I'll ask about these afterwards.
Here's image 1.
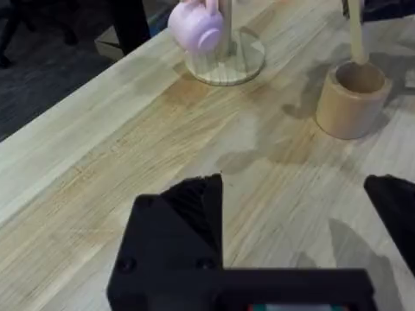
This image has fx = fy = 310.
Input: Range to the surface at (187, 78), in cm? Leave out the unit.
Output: 38.5
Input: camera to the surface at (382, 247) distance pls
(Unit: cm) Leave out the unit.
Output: 25.0
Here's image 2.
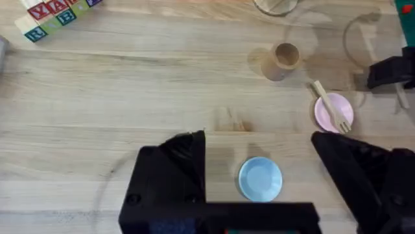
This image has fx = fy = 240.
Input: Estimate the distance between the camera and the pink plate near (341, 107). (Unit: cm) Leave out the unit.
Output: 46.6
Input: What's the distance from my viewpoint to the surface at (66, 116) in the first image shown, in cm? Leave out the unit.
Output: 36.1
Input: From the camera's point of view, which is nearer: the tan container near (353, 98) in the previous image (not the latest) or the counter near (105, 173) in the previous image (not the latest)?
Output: tan container
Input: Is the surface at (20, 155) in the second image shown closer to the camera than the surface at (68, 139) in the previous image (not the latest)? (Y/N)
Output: N
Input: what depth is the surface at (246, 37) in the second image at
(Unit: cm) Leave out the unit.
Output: 48.0
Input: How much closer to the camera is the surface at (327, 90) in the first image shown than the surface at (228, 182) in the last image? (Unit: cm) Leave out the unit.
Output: 12.9
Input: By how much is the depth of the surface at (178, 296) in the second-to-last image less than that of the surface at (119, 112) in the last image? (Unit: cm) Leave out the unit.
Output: 32.7
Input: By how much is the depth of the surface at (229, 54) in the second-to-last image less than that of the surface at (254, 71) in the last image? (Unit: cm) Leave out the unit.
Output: 7.7
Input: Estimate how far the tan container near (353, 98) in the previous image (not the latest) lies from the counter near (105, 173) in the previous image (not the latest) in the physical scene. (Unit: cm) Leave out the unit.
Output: 24.2
